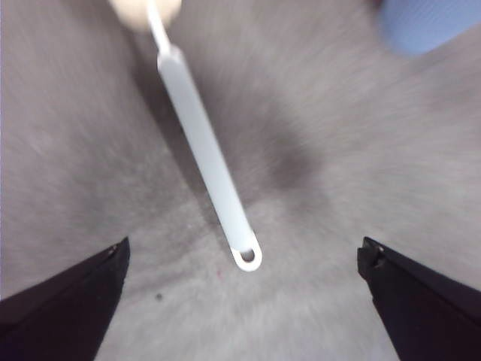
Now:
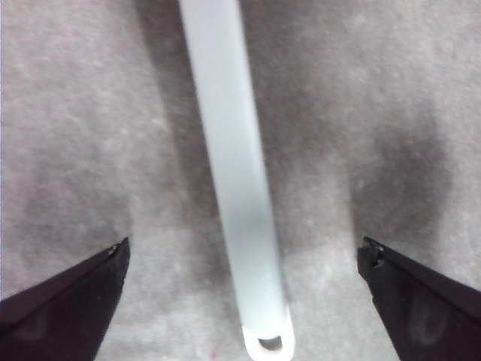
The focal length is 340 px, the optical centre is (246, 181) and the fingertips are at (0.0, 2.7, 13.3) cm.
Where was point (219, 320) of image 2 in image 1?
[218, 251]
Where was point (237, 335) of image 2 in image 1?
[230, 258]
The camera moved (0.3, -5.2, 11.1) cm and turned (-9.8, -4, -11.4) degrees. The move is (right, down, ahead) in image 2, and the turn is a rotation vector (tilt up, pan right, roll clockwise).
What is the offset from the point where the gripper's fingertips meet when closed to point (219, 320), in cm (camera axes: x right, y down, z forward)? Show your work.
Match in image 1: (218, 251)
Lens distortion: small
Without the rotation = (218, 251) rotated by (9.8, 4, 11.4) degrees = (235, 188)
Parallax in y = 188 - 320 = -132 px
Pixels from centre = 188 - 181 = 7 px
Depth = (focal length * move down - pixels from centre * move ahead) / parallax = (340 * (-5.2) - 7 * 11.1) / (-132) = (-1768 - 77.7) / (-132) = -1845.7 / (-132) = 14.0 cm
Right of the camera = (x - centre x) * depth / focal length = (219 - 246) * 14.0 / 340 = -1.1 cm
Down from the camera = (y - centre y) * depth / focal length = (320 - 181) * 14.0 / 340 = 5.7 cm
Offset = (right, down, depth) - fingertips = (-1.1, 5.7, 14.0) - (0.0, 2.7, 13.3) = (-1.1, 3.0, 0.7) cm
If I closed now, would that point be between the fingertips? no
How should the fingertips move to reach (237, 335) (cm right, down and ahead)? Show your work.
Match in image 1: (230, 258)
Lens distortion: small
Without the rotation = (230, 258) rotated by (9.8, 4, 11.4) degrees = (245, 197)
Parallax in y = 197 - 335 = -138 px
Pixels from centre = 197 - 181 = 16 px
Depth = (focal length * move down - pixels from centre * move ahead) / parallax = (340 * (-5.2) - 16 * 11.1) / (-138) = (-1768 - 177.6) / (-138) = -1945.6 / (-138) = 14.1 cm
Right of the camera = (x - centre x) * depth / focal length = (237 - 246) * 14.1 / 340 = -0.4 cm
Down from the camera = (y - centre y) * depth / focal length = (335 - 181) * 14.1 / 340 = 6.4 cm
Offset = (right, down, depth) - fingertips = (-0.4, 6.4, 14.1) - (0.0, 2.7, 13.3) = (-0.4, 3.7, 0.8) cm
If I closed now, would that point be between the fingertips? no
